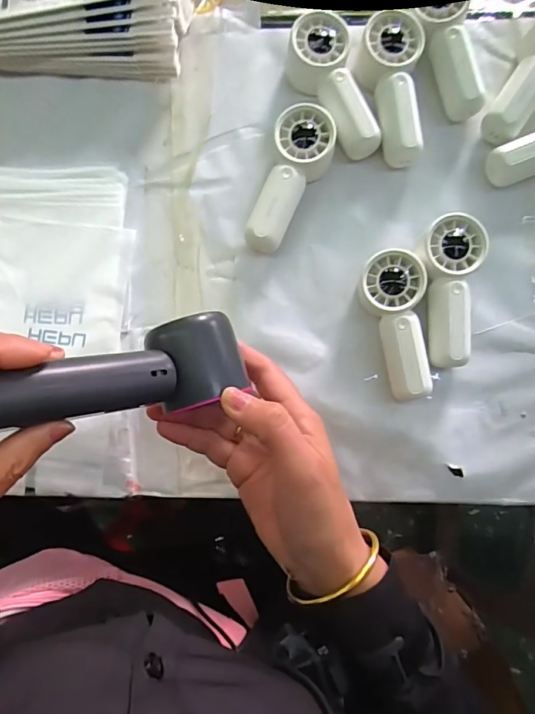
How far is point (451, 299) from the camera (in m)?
0.34
